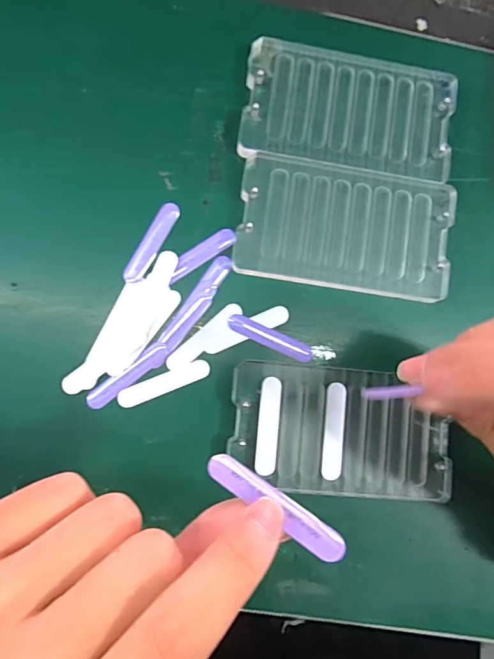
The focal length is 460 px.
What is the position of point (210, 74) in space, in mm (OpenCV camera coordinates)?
(-22, -150, 269)

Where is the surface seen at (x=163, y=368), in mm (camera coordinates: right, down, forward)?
(-46, 22, 251)

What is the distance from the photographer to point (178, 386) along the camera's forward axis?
9.93 inches

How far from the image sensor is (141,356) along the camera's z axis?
0.250m

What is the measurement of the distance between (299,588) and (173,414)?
116mm

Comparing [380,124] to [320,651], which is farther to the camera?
[320,651]

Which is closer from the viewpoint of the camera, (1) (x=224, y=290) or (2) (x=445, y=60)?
(1) (x=224, y=290)

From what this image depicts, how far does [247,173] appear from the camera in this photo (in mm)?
259

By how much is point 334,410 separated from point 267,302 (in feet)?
0.229

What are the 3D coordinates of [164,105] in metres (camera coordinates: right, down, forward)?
(-0.049, -0.132, 0.270)

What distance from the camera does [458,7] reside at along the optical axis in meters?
0.286

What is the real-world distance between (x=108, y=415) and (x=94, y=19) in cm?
23.0

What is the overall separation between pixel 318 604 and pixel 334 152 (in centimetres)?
25.1

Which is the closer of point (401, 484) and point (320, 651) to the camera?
point (401, 484)

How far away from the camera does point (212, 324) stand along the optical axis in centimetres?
25.5

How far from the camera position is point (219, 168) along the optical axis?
10.45 inches

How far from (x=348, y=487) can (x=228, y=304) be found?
0.389 feet

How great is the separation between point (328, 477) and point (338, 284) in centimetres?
10.5

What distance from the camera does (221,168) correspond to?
266mm

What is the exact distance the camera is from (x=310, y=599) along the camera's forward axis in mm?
248

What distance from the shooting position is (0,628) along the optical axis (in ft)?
0.396
